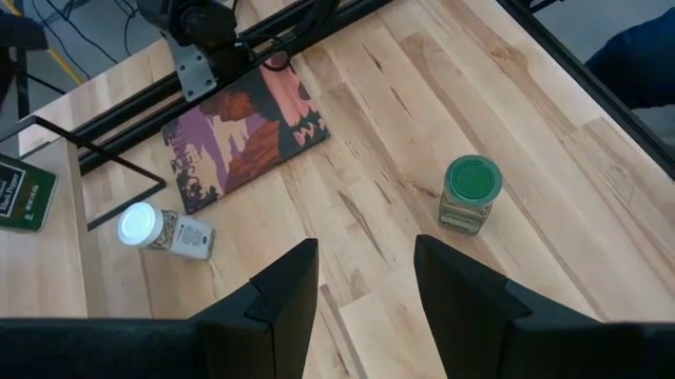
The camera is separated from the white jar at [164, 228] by 349 millimeters.
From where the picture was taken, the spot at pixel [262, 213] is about 429 millimeters away.
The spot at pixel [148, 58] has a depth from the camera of 574 millimeters.
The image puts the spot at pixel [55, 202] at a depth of 320 millimeters.
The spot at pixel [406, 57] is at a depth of 457 millimeters.
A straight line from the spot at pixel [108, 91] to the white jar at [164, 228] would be 371 millimeters long.
